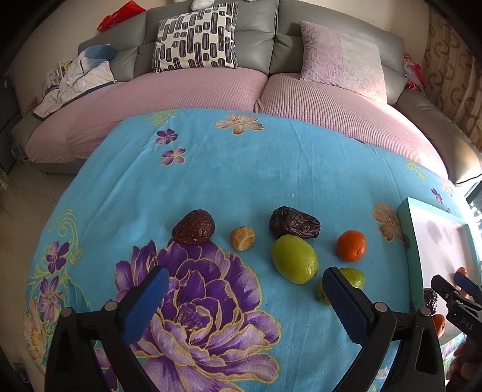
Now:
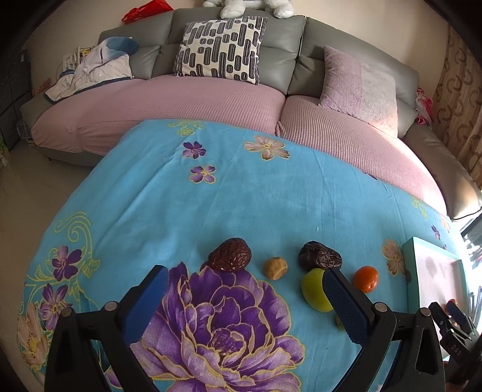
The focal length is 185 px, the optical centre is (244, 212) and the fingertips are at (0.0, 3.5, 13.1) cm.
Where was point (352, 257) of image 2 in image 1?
[336, 223]
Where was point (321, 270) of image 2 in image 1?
[291, 236]
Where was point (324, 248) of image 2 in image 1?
[296, 212]
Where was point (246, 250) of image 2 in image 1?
[207, 220]
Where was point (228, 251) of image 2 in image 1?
[188, 222]
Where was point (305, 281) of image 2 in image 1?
[274, 249]
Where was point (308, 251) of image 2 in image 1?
[277, 217]
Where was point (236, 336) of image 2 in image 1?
[202, 310]
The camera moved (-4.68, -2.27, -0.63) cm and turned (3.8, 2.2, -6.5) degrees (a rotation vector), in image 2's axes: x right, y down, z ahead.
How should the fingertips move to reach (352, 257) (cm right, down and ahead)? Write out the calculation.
In image 1: (336, 223)
Lens distortion: too large to triangulate
Estimated depth ≈ 21.8 cm
Right of the camera ≈ 14.9 cm
Down from the camera ≈ 6.2 cm
Offset = (right, down, depth) - fingertips = (14.9, 6.2, 21.8) - (0.0, 3.5, 13.1) = (14.9, 2.7, 8.7) cm
If I closed now, would that point be between the fingertips? no
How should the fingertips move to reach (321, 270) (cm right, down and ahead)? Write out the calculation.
In image 1: (291, 236)
Lens distortion: too large to triangulate
Estimated depth ≈ 17.4 cm
Right of the camera ≈ 8.0 cm
Down from the camera ≈ 6.0 cm
Offset = (right, down, depth) - fingertips = (8.0, 6.0, 17.4) - (0.0, 3.5, 13.1) = (8.0, 2.5, 4.3) cm
If I closed now, would that point be between the fingertips? no
